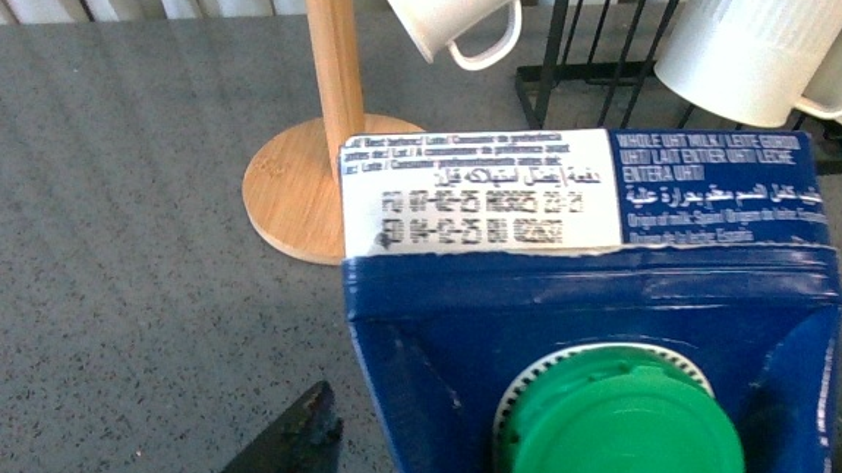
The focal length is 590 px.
| green cap (x, y) | column 615, row 469 |
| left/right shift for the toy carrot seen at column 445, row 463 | not in frame |
